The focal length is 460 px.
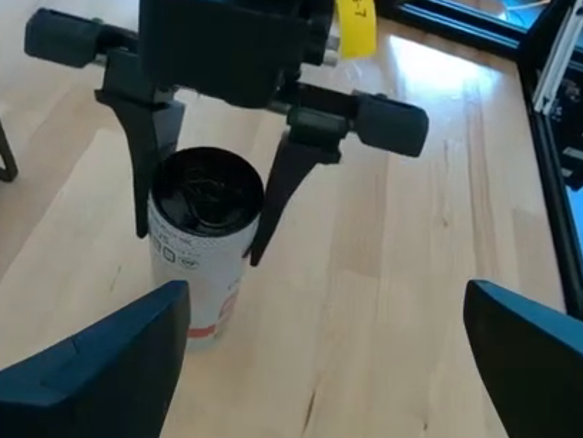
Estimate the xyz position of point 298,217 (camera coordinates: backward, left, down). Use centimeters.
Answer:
(-42.4, -0.6, -0.1)

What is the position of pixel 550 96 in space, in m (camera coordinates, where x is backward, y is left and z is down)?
(-0.623, -0.347, -0.165)

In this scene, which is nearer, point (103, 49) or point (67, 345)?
point (67, 345)

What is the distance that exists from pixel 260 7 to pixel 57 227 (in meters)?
0.285

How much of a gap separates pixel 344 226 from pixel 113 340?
36.7cm

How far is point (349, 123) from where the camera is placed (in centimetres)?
21.5

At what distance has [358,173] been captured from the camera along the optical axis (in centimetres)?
47.5

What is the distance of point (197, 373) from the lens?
0.325 m

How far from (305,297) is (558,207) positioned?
324mm

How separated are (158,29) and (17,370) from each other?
0.124 m

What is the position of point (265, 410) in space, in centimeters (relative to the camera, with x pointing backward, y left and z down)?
(-32.3, 1.8, 13.4)

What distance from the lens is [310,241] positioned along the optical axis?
41.3 centimetres

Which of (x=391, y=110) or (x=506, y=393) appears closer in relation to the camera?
(x=506, y=393)

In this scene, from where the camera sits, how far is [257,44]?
154 millimetres

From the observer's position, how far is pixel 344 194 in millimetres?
454

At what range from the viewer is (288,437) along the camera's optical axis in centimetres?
31.6

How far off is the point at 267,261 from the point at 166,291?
0.294 m

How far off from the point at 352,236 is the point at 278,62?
28.6 centimetres

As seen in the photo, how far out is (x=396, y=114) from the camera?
0.204 meters

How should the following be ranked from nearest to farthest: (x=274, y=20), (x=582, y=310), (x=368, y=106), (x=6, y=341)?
(x=274, y=20) < (x=368, y=106) < (x=6, y=341) < (x=582, y=310)

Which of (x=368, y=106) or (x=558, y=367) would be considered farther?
(x=368, y=106)

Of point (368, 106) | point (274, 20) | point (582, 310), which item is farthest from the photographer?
point (582, 310)

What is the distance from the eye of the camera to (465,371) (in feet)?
1.242
